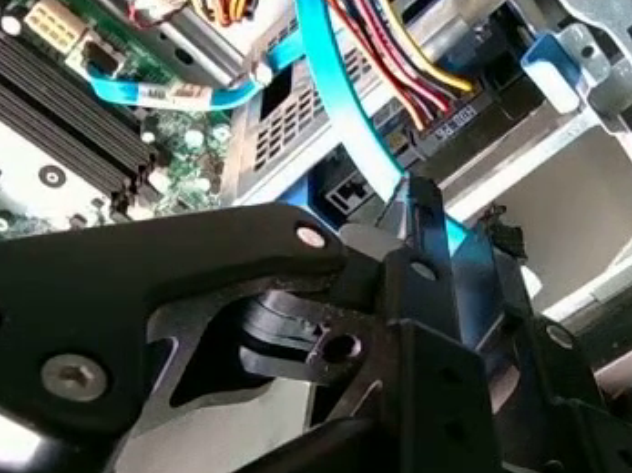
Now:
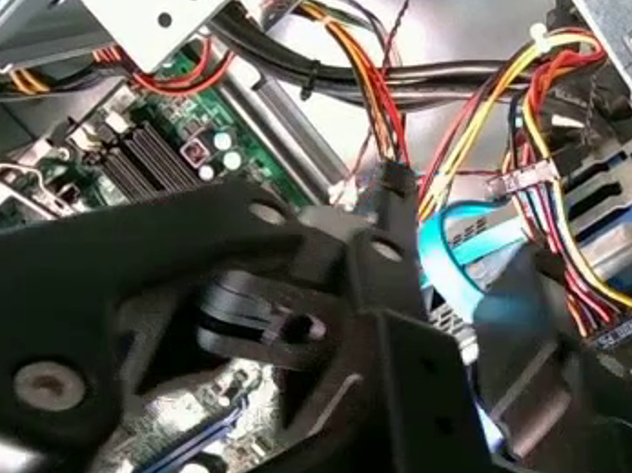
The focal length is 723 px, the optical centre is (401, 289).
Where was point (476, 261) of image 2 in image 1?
[297, 61]
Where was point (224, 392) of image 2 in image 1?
hidden
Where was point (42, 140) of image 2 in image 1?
out of view
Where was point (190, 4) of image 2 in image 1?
out of view
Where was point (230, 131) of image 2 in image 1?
out of view
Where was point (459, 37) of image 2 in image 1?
out of view
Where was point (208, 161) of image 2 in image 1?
out of view
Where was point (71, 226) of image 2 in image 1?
on the gripper
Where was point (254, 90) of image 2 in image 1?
out of view
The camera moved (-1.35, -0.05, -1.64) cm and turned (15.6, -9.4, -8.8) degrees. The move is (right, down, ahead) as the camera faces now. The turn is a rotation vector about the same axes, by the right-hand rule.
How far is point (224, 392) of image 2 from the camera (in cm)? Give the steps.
Match in image 1: hidden, so can't triangulate
Depth ~ 39.7 cm
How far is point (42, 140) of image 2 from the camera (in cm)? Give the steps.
Match in image 1: out of view, so can't triangulate
Depth ~ 35.9 cm
